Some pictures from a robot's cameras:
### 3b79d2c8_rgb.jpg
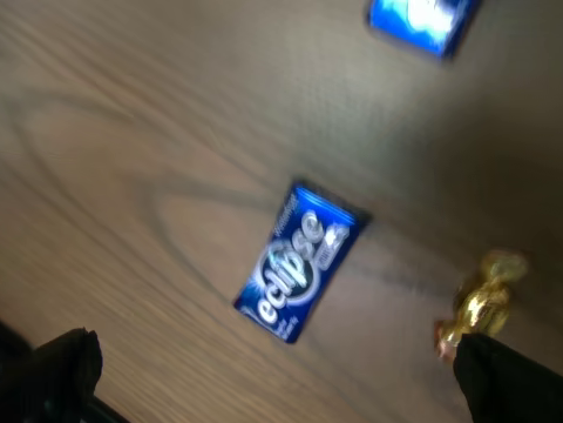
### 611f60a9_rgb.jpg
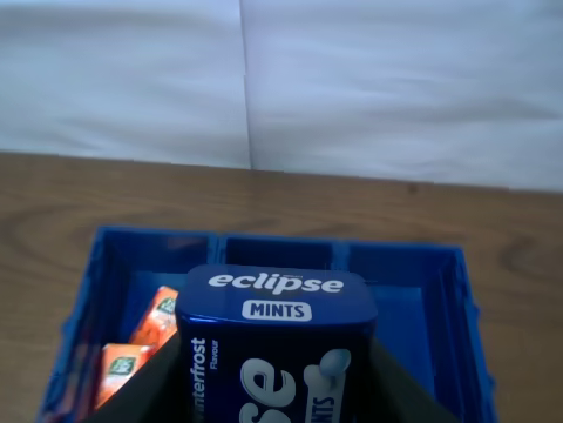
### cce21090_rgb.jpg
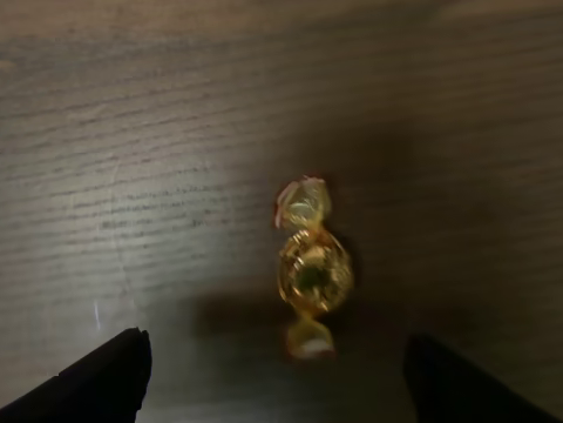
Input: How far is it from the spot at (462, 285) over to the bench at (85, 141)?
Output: ~13.2 cm
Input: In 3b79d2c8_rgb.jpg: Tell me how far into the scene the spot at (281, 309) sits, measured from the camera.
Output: ~19.1 cm
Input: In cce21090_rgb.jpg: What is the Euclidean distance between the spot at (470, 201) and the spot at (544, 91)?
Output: ~4.5 cm
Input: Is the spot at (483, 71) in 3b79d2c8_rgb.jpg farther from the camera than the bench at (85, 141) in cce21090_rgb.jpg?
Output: yep
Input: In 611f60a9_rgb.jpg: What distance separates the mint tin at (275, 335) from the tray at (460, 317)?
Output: ~27.7 cm
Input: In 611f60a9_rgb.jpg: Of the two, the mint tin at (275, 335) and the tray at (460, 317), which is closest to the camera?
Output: the mint tin
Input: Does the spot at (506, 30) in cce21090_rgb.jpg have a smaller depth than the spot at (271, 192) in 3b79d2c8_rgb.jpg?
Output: yep
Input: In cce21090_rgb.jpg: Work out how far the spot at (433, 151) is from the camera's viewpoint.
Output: ~12.6 cm
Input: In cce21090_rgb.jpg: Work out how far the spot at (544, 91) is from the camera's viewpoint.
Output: ~12.7 cm
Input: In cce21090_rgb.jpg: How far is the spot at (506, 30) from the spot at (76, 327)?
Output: ~17.1 cm
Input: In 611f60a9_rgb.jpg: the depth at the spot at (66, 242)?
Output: ~39.8 cm
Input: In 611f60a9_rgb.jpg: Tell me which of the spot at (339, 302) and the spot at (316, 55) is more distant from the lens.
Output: the spot at (316, 55)
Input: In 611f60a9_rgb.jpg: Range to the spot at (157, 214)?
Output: ~42.0 cm
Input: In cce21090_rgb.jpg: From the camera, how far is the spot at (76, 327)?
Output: ~12.3 cm
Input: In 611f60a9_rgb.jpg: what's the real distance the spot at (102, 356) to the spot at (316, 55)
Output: ~29.4 cm
